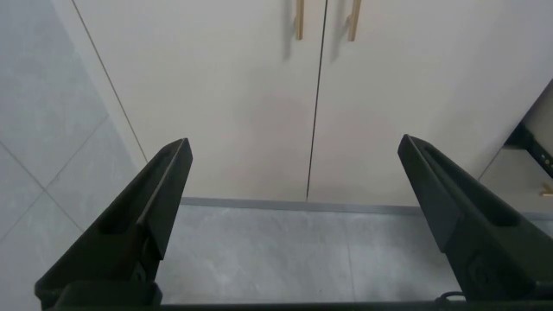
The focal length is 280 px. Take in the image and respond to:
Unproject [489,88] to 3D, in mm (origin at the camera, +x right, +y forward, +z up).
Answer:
(402, 528, 128)

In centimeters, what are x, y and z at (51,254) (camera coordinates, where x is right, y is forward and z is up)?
(-37.8, 47.2, -16.5)

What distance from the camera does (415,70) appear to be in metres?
0.511

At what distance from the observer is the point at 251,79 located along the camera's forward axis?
1.784 ft

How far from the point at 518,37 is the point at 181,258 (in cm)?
90.4

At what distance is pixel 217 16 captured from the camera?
0.463 meters

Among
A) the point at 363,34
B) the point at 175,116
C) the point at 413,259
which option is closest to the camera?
the point at 363,34

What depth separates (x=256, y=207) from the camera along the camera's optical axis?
37.09 inches

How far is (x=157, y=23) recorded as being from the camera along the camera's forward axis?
0.474m

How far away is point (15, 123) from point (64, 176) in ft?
0.403

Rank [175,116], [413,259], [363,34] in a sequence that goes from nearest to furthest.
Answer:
1. [363,34]
2. [175,116]
3. [413,259]

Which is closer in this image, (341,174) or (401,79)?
(401,79)

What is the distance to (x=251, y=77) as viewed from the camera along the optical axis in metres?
0.539

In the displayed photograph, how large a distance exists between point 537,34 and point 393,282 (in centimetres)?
62.7

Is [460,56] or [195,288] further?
[195,288]

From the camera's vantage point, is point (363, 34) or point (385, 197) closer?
point (363, 34)

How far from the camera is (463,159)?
0.661 m

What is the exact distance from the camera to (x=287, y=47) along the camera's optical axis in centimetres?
49.4

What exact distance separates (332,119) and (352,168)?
6.62 inches

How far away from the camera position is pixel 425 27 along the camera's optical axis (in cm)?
45.7

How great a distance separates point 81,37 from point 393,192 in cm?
78.0

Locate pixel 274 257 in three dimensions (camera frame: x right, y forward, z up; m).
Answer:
(-0.004, 0.820, -0.294)

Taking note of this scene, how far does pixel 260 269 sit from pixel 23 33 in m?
0.708
